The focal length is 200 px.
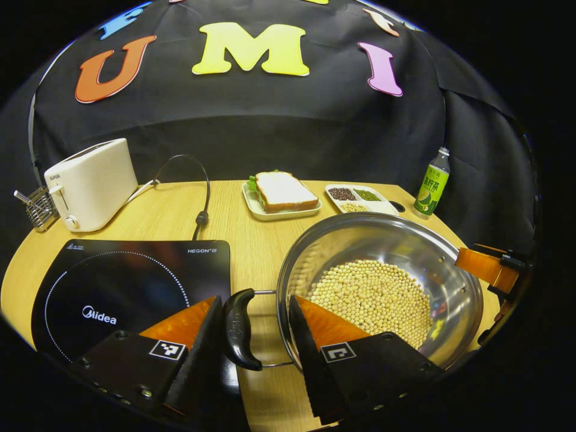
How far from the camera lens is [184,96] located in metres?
0.37

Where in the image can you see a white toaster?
(90, 183)

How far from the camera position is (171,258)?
0.550ft

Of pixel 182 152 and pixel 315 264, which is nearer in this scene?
pixel 315 264

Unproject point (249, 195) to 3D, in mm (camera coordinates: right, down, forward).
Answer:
(-78, -47, 381)

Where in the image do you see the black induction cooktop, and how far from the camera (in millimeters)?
(132, 288), 124 millimeters

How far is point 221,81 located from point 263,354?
0.64 metres

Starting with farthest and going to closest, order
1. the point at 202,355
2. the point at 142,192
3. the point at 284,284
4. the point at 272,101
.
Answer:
the point at 272,101
the point at 142,192
the point at 284,284
the point at 202,355

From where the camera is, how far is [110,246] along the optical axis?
16.0 centimetres

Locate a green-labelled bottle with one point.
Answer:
[432, 183]

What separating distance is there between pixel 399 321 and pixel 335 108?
2.006ft

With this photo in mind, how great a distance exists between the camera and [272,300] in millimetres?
191

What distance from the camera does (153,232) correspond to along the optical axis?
25.6 cm

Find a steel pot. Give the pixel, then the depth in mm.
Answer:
[360, 240], 235 mm

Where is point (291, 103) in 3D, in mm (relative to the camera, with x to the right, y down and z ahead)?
(22, -369, 467)

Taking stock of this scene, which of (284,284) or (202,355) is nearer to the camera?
(202,355)

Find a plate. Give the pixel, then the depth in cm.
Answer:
(290, 215), 32.9 cm

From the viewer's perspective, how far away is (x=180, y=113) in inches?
15.49

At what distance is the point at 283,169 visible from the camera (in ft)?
1.88

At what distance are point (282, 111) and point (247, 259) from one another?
470mm

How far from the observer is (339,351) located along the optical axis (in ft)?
0.21

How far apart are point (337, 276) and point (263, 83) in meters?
0.56
